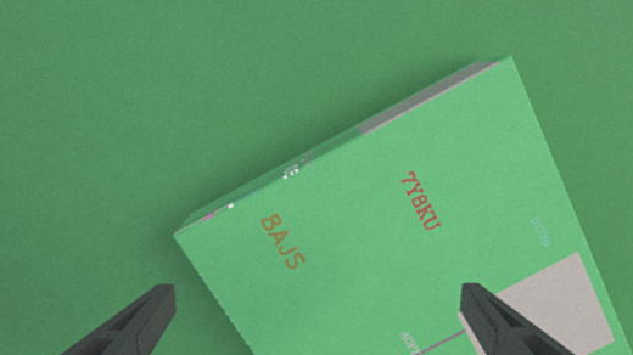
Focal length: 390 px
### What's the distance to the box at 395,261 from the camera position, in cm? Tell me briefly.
Estimated at 16.0 cm.

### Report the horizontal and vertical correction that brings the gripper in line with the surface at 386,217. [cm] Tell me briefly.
That's 2.6 cm right and 0.7 cm up.

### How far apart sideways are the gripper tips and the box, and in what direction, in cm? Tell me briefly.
Just about 3.0 cm right.

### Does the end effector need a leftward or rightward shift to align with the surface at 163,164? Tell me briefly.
From what I can see, left.

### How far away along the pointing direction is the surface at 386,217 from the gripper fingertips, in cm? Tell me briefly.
Still 4.4 cm.

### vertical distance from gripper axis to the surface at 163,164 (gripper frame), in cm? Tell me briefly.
You need 2.4 cm up.

